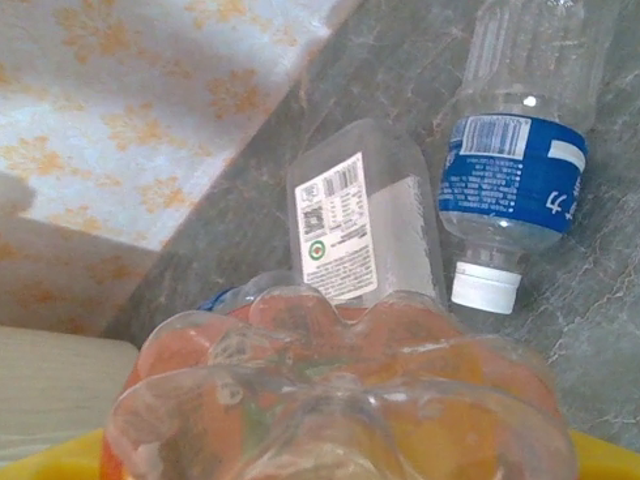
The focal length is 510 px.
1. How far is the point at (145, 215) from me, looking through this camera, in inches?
Roughly 22.0 in.
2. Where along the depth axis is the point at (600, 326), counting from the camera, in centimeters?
That's 23.5 cm.
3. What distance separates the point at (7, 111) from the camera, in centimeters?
The camera is 41.9 cm from the point at (7, 111).
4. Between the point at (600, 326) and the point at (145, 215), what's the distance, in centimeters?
About 46.0 cm apart.
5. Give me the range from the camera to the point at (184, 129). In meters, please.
The depth is 0.481 m.
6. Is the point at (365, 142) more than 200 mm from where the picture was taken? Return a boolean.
True
